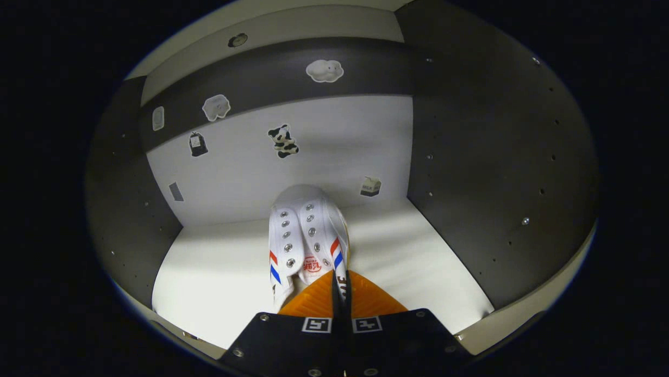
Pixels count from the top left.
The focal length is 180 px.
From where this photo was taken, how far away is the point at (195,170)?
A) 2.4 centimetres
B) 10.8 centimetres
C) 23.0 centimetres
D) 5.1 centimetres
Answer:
C
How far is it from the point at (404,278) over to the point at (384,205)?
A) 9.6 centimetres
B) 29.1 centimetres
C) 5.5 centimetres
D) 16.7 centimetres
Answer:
D
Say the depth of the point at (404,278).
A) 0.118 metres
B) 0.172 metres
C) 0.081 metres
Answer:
B
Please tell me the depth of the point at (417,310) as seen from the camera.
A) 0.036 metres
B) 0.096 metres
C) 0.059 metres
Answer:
C
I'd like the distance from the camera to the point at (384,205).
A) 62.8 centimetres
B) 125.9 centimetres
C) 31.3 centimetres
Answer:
C
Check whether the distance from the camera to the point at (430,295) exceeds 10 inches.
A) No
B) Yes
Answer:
A
